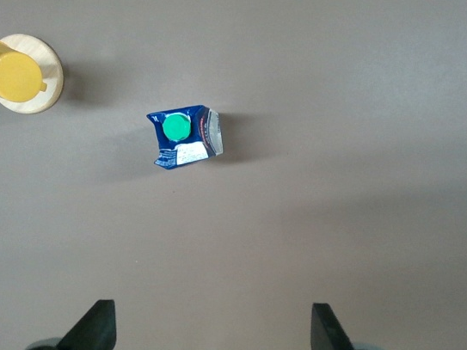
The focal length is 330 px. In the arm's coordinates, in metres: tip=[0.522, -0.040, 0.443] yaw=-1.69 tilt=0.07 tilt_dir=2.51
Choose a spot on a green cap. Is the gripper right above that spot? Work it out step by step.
Green cap: pixel (177, 129)
Going straight down, the gripper lands at: (237, 192)
Gap right in the picture: about -0.064 m
Gap up in the picture: about 0.106 m
Picture right, in the arm's axes = (cos(yaw), sin(yaw)) = (cos(-1.69), sin(-1.69)) = (-0.119, -0.993)
Picture up, in the arm's axes = (-sin(yaw), cos(yaw)) = (0.993, -0.119)
Move = gap right * picture right + gap up * picture up = -0.064 * (-0.119, -0.993) + 0.106 * (0.993, -0.119) = (0.113, 0.051) m
Target = tip + move = (0.522, -0.040) + (0.113, 0.051) = (0.635, 0.011) m
Distance to move = sqrt(0.113^2 + 0.051^2) = 0.124 m
Lined up (within 0.02 m)? 0.124 >= 0.02, so no
